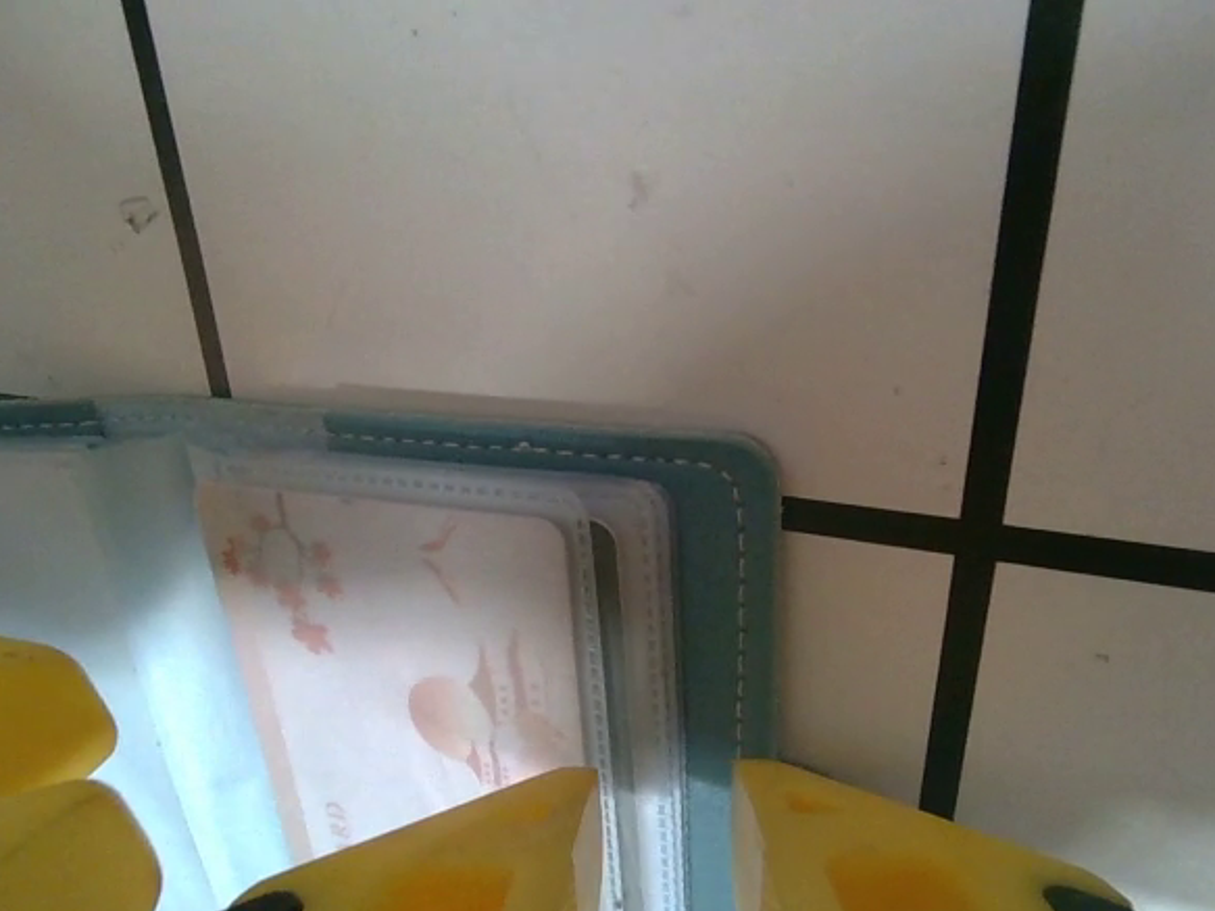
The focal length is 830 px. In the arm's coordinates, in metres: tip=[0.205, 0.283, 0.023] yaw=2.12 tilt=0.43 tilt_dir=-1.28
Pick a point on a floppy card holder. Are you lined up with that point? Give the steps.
Floppy card holder: at (713, 601)
Spot straight below the gripper: (686, 775)
Error right in the picture ≈ 0.002 m
Error up in the picture ≈ 0.022 m
Picture right, in the arm's axes = (cos(yaw), sin(yaw)) = (cos(2.12), sin(2.12)) = (-0.522, 0.853)
Picture up, in the arm's axes = (-sin(yaw), cos(yaw)) = (-0.853, -0.522)
Move = error right × picture right + error up × picture up = 0.002 × (-0.522, 0.853) + 0.022 × (-0.853, -0.522) = (-0.020, -0.010) m
Goal = tip + move = (0.205, 0.283) + (-0.020, -0.010) = (0.185, 0.273) m
Distance to move = √((-0.020)² + (-0.010)²) = 0.022 m
Lined up (within 0.02 m)? 0.022 ≥ 0.02, so no
